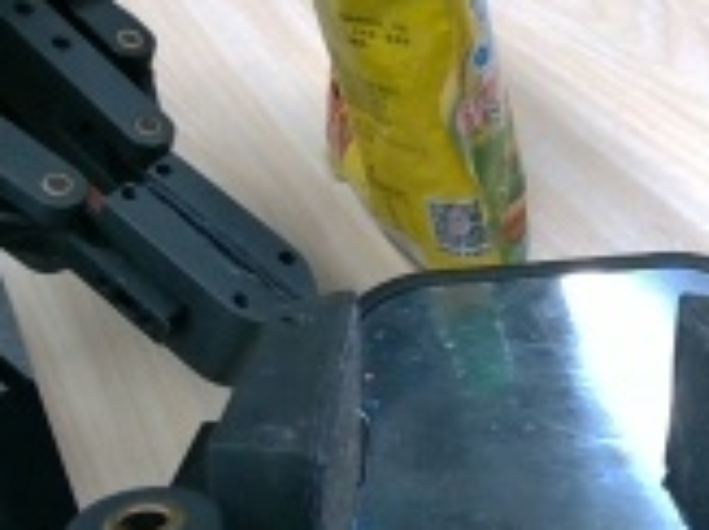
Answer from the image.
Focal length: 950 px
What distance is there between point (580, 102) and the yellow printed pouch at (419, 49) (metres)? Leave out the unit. 0.139
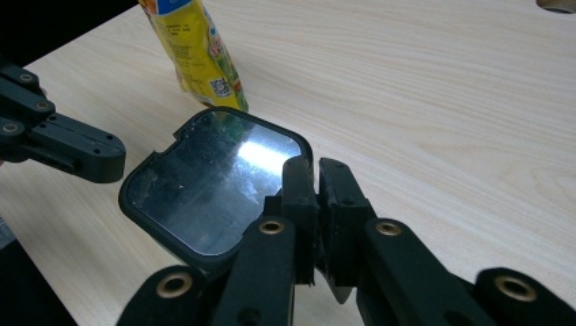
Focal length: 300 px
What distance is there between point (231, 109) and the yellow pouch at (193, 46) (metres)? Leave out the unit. 0.095
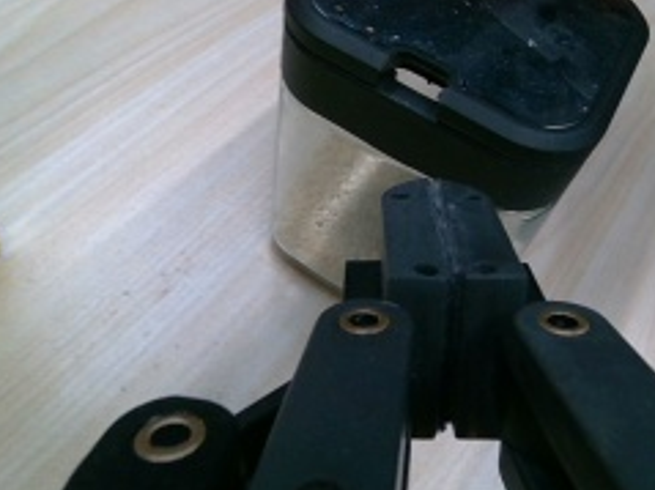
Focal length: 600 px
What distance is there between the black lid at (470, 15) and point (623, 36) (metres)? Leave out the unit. 0.039
